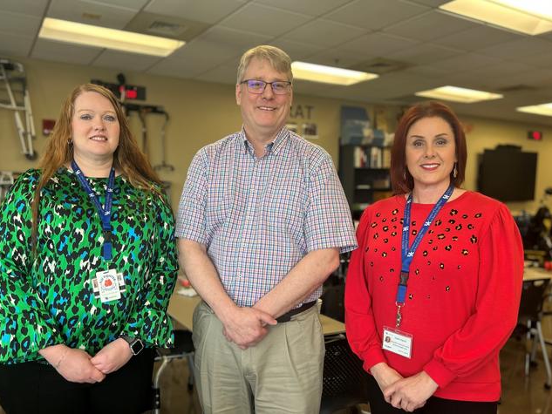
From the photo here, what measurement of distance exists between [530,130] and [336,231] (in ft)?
37.9

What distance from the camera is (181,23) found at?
4.15 metres

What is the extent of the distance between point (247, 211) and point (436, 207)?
0.64m

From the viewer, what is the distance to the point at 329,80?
269 inches

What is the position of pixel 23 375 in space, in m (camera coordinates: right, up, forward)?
(-0.80, -0.53, 1.41)

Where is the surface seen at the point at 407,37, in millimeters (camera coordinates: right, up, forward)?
(1300, 1680, 4495)

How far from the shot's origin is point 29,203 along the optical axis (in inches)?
56.1

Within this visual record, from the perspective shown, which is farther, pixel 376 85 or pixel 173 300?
pixel 376 85

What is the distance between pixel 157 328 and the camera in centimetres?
156

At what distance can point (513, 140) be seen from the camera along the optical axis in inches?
428

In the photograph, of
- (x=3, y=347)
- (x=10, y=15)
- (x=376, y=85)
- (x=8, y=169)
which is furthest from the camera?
(x=376, y=85)

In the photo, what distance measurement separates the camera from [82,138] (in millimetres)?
1529

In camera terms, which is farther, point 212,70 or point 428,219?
point 212,70

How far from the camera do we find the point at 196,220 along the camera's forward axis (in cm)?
157

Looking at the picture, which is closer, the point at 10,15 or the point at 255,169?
the point at 255,169

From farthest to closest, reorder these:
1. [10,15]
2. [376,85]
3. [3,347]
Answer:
[376,85], [10,15], [3,347]

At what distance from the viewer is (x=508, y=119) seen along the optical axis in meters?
10.6

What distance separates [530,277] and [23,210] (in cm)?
381

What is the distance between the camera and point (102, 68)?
6006mm

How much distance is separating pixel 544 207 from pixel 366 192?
405cm

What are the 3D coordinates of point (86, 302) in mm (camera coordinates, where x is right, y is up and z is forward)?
(-605, -307, 1438)

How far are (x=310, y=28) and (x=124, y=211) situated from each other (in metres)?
3.32

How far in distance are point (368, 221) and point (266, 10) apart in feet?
8.95
